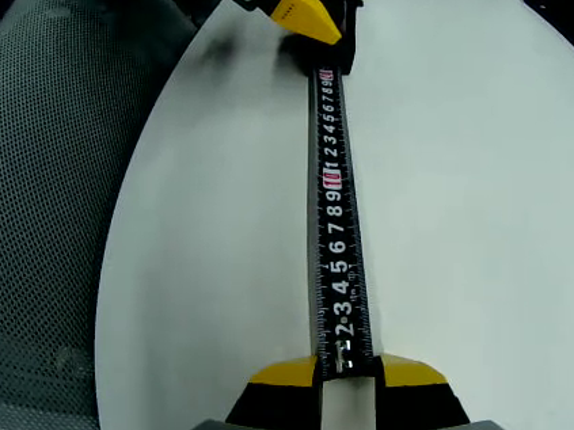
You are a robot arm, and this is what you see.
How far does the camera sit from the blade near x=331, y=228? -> 14.0 cm
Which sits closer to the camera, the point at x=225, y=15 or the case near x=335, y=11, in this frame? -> The case near x=335, y=11
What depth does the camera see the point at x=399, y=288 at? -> 13.1 cm
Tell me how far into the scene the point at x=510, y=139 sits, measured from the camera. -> 15.8 cm
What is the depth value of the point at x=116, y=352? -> 14.1 cm
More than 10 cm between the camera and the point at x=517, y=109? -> Yes
